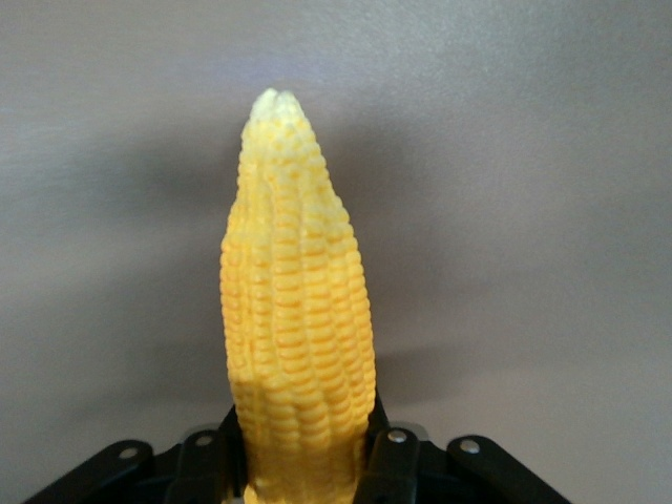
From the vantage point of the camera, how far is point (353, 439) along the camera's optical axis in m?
0.12

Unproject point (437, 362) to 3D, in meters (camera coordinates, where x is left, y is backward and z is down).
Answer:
(-0.040, -0.164, 0.044)

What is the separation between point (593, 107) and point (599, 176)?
2.4 centimetres

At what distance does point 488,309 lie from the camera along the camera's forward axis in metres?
0.16

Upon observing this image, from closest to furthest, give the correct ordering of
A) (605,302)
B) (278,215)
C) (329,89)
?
(278,215) → (329,89) → (605,302)

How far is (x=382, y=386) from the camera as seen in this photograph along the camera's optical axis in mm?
168

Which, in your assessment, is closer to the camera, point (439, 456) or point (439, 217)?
point (439, 456)

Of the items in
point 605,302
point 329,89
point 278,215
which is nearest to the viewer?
point 278,215

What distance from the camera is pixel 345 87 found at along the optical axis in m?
0.13

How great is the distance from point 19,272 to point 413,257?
14.4cm

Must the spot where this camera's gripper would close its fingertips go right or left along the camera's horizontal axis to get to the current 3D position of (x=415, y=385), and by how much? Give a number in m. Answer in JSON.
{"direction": "right", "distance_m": 0.042}

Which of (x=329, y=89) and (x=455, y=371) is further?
(x=455, y=371)

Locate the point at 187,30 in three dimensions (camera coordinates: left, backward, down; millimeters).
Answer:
(46, -122, -68)

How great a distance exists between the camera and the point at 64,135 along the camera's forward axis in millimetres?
132

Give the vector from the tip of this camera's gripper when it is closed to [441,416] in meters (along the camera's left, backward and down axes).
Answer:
(-0.055, -0.009, 0.010)

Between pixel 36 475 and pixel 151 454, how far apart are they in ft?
0.39

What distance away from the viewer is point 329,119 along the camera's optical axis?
0.432 feet

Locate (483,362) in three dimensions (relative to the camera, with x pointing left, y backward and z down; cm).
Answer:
(-5.9, -16.4, 4.4)

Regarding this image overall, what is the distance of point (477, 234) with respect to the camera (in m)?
0.15

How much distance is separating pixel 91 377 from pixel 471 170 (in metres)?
0.17

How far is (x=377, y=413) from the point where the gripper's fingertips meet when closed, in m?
0.04

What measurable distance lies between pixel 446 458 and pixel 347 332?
0.04 meters

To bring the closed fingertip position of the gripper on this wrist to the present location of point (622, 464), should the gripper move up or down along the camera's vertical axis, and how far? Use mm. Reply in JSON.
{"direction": "down", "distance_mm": 37}

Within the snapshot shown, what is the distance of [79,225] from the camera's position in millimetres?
142

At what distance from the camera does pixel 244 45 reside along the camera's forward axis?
12.4cm

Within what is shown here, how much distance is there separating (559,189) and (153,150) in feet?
0.46

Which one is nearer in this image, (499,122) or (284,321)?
(284,321)
